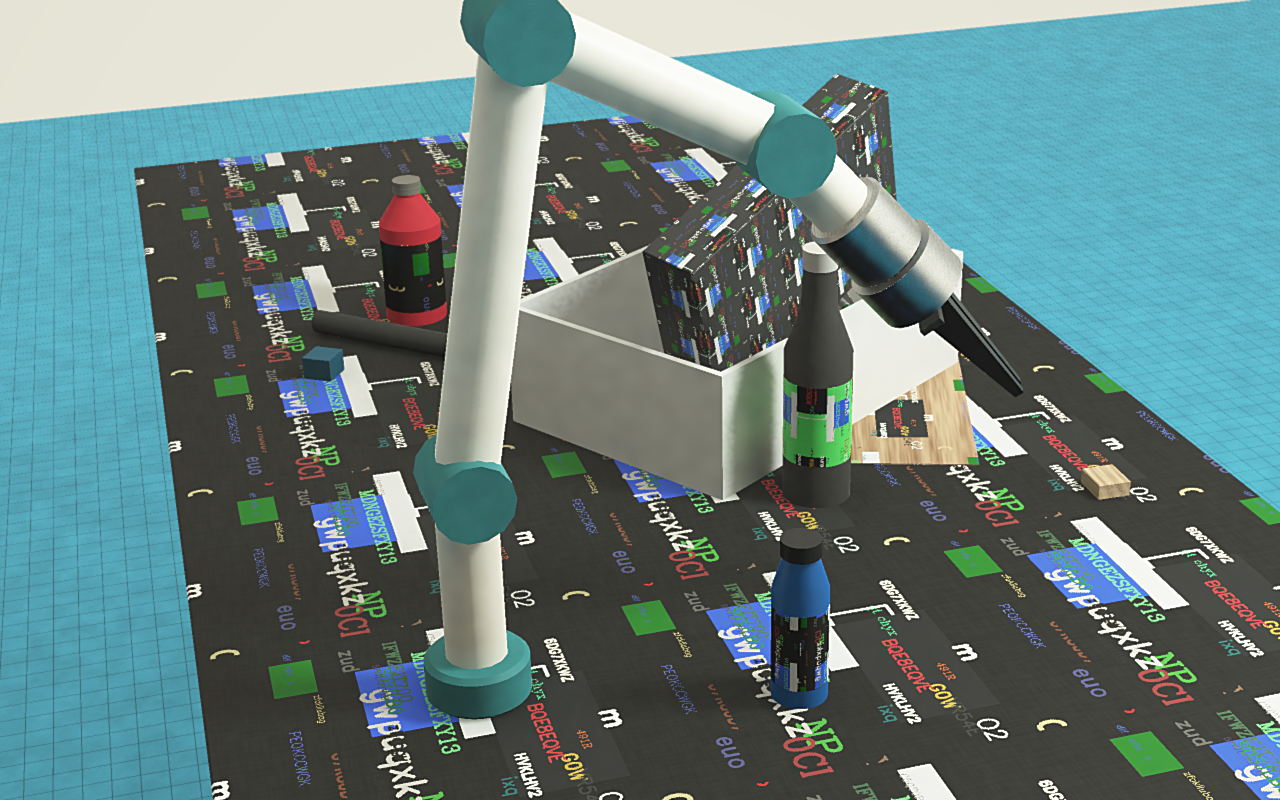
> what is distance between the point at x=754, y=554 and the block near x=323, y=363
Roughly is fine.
Approximately 0.6 meters.
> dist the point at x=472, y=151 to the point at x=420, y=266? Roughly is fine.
Roughly 0.8 meters in a straight line.
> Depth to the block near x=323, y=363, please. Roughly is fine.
Maybe 1.9 meters.
